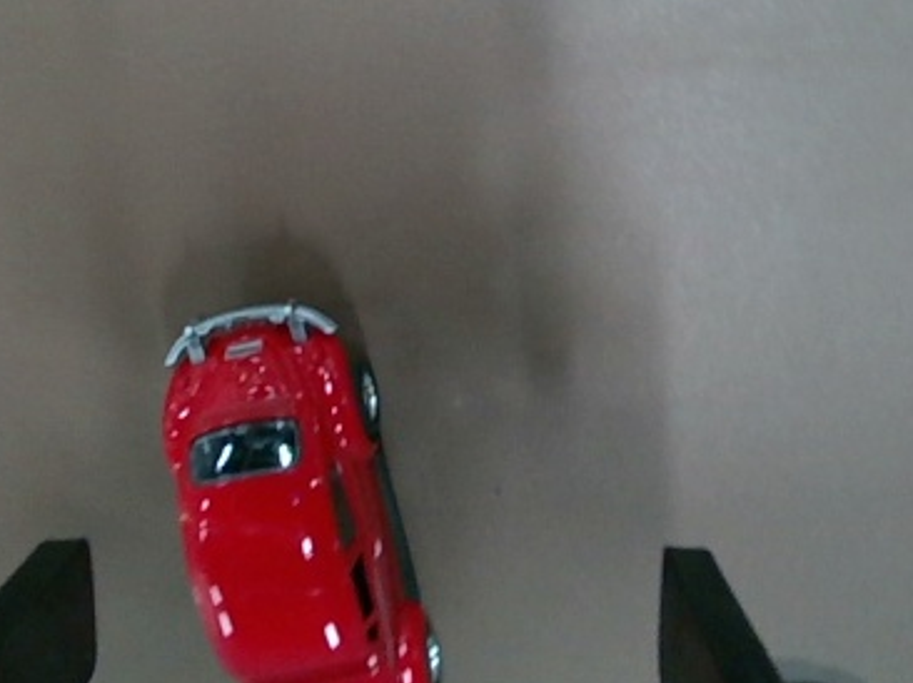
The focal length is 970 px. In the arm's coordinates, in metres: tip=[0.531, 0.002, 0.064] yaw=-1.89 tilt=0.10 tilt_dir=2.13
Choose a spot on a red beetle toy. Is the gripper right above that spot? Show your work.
Red beetle toy: pixel (295, 554)
Where the gripper would land: (419, 419)
Offset right in the image ≈ -0.022 m
Offset up in the image ≈ -0.015 m
Image right, in the arm's axes = (cos(yaw), sin(yaw)) = (cos(-1.89), sin(-1.89)) = (-0.314, -0.949)
Image up, in the arm's axes = (-sin(yaw), cos(yaw)) = (0.949, -0.314)
Move = offset right × image right + offset up × image up = -0.022 × (-0.314, -0.949) + (-0.015) × (0.949, -0.314) = (-0.007, 0.026) m
New position = tip + move = (0.531, 0.002) + (-0.007, 0.026) = (0.524, 0.028) m
Distance to move = √((-0.007)² + 0.026²) = 0.027 m
Lined up (within 0.02 m)? 0.027 ≥ 0.02, so no
